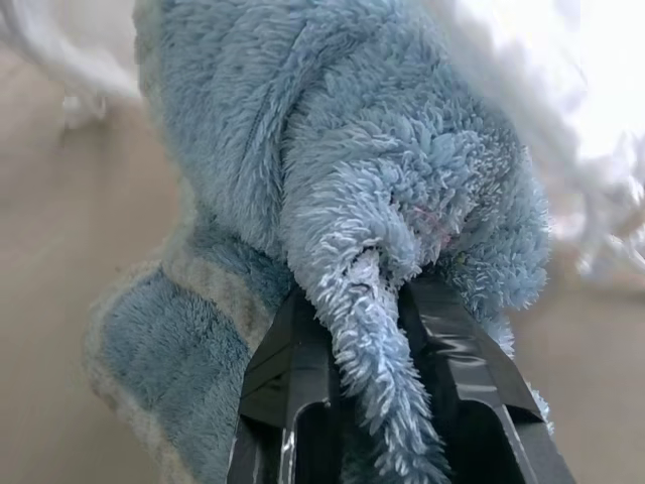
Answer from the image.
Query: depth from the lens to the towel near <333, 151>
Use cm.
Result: Estimated at 7.0 centimetres.
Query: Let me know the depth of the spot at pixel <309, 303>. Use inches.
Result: Maybe 2.7 inches.
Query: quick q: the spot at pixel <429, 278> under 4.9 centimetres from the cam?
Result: no
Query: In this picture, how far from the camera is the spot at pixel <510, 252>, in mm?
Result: I'd say 83 millimetres.
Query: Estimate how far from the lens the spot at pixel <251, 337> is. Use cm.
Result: About 9.2 centimetres from the camera.
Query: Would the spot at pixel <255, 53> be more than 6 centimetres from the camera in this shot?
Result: yes
